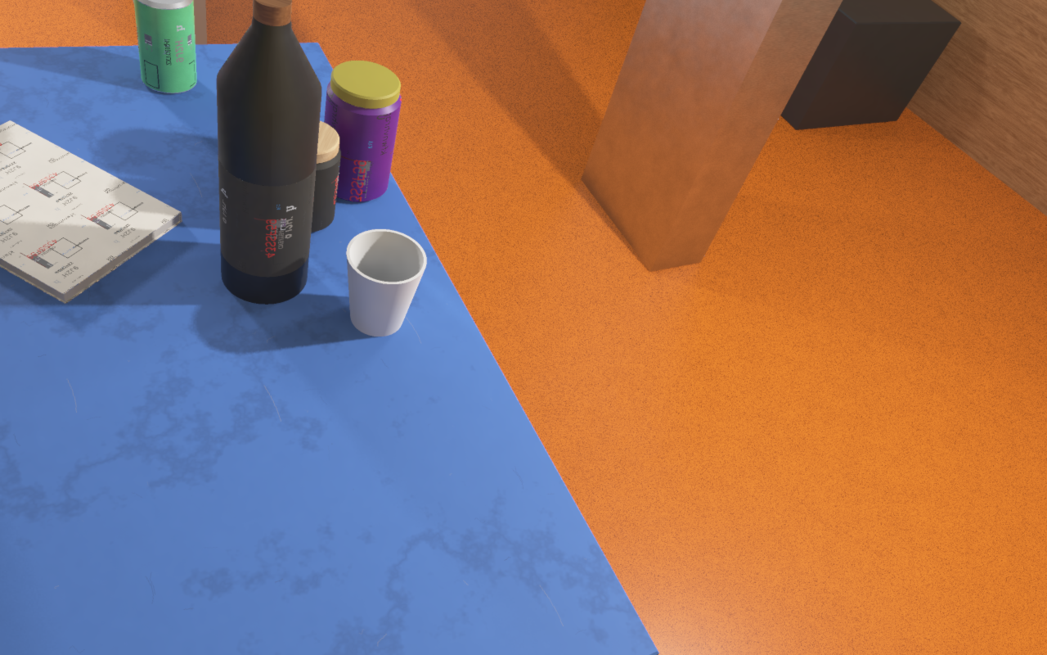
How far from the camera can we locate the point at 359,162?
0.947 m

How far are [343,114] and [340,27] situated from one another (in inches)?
76.68

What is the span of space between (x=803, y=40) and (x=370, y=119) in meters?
1.231

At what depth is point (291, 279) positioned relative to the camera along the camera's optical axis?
0.846 m

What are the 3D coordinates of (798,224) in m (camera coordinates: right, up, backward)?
(0.847, 0.316, -2.537)

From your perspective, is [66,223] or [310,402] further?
[66,223]

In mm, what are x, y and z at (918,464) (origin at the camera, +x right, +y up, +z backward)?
(938, -326, -1959)

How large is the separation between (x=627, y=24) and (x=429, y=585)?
9.546ft

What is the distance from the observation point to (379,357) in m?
0.842

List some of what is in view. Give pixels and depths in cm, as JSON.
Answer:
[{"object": "bottle", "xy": [267, 158], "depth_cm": 72.2}, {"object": "book", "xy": [69, 216], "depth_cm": 85.0}]

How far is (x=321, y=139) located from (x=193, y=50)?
29.1cm

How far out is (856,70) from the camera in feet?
9.317

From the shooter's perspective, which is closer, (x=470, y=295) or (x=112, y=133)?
(x=112, y=133)

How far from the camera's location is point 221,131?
2.370ft

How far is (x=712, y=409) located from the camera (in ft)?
6.286

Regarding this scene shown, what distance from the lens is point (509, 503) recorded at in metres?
0.763

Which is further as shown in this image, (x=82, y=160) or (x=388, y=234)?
(x=82, y=160)

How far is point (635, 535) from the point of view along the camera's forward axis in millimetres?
1633
